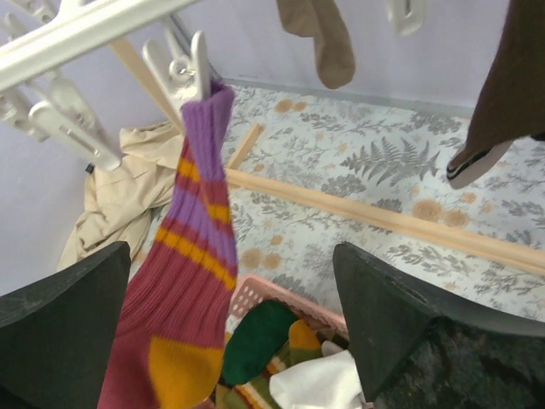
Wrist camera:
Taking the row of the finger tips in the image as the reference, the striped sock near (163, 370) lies below it.
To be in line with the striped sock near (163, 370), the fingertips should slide 1.7 in left.
